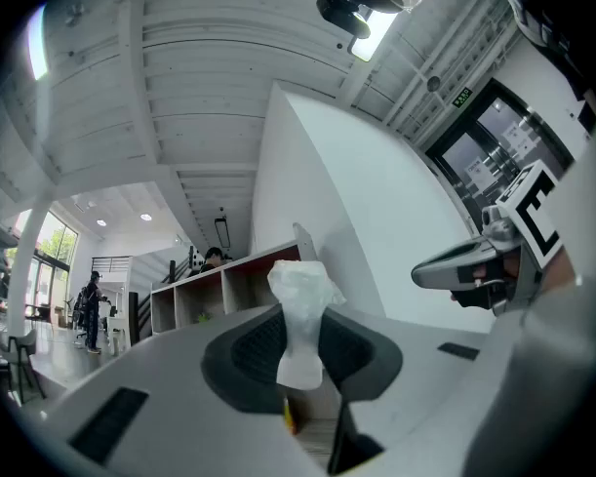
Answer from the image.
Query: From where the camera is, is the shelf at (217, 289) the more distant one compared to the pack at (300, 311)? True or false?
Result: true
Query: Okay, how far behind the spot at (219, 111) does the spot at (178, 227) sit in inches?
Result: 111.5 inches
Query: which one is more distant the spot at (304, 125) or the spot at (337, 329)
Result: the spot at (304, 125)
Query: Need depth of the spot at (175, 157) from the camera. In inches, please.
Result: 50.0 inches
Query: how far the pack at (300, 311) from the shelf at (217, 289)
In inches, please.
Result: 23.8 inches
Query: What is the depth value of the spot at (248, 234) in inches?
Result: 139.7 inches
Query: I'd like to know the distance between the spot at (248, 234) and the spot at (304, 125). In inches, please.
Result: 129.2 inches
Query: Depth reading at the spot at (251, 298) in inches?
Result: 18.1 inches
